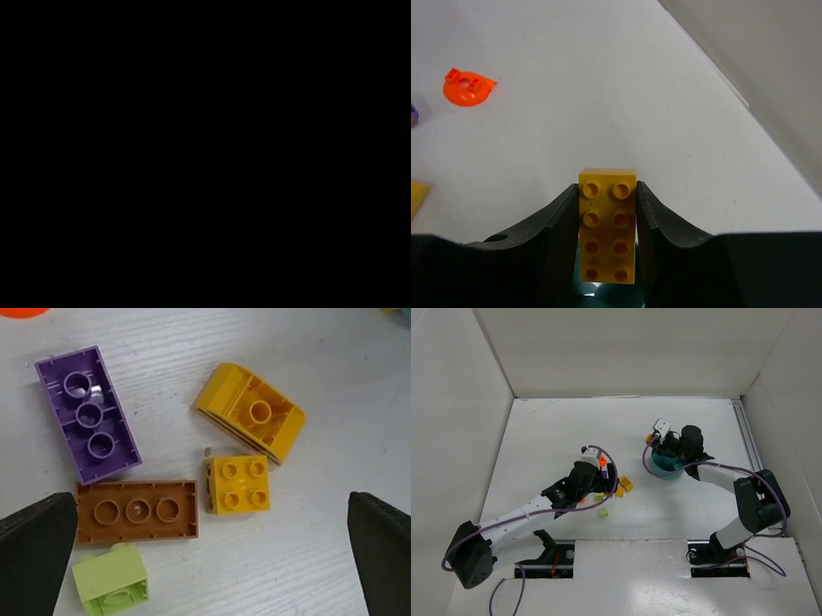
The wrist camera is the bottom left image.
The left/right displacement of the loose legos at (137, 513) relative to the tool tip is 0.04 metres left.
As far as I can tell, the loose legos at (137, 513) is 0.24 metres from the camera.
